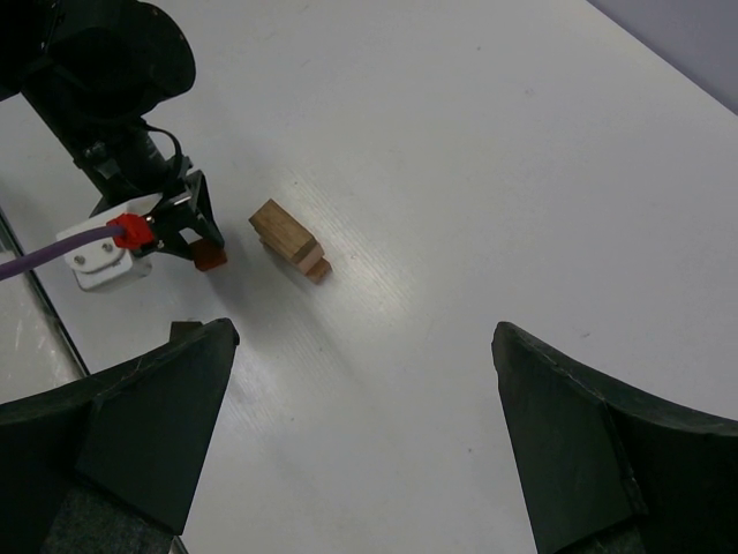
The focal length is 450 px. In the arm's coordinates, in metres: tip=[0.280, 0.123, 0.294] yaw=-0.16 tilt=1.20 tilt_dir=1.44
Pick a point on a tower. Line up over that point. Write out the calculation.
Tower: at (288, 240)
Where the gripper would land: (396, 393)
Gap right in the image: about -0.094 m
Gap up in the image: about 0.129 m
Image right, in the arm's axes = (cos(yaw), sin(yaw)) = (cos(-0.16), sin(-0.16)) = (0.987, -0.159)
Image up, in the arm's axes = (-sin(yaw), cos(yaw)) = (0.159, 0.987)
Move = gap right * image right + gap up * image up = -0.094 * (0.987, -0.159) + 0.129 * (0.159, 0.987) = (-0.072, 0.142) m
Goal = tip + move = (0.280, 0.123) + (-0.072, 0.142) = (0.208, 0.265) m
Length of the move = sqrt((-0.072)^2 + 0.142^2) = 0.159 m
Lined up before moving (within 0.02 m)? 0.159 >= 0.02, so no
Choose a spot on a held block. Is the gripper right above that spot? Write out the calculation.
Held block: at (209, 256)
Where the gripper would land: (396, 393)
Gap right in the image: about -0.188 m
Gap up in the image: about 0.133 m
Image right, in the arm's axes = (cos(yaw), sin(yaw)) = (cos(-0.16), sin(-0.16)) = (0.987, -0.159)
Image up, in the arm's axes = (-sin(yaw), cos(yaw)) = (0.159, 0.987)
Move = gap right * image right + gap up * image up = -0.188 * (0.987, -0.159) + 0.133 * (0.159, 0.987) = (-0.164, 0.161) m
Goal = tip + move = (0.280, 0.123) + (-0.164, 0.161) = (0.116, 0.284) m
Length of the move = sqrt((-0.164)^2 + 0.161^2) = 0.230 m
Lined up (within 0.02 m)? 0.230 >= 0.02, so no
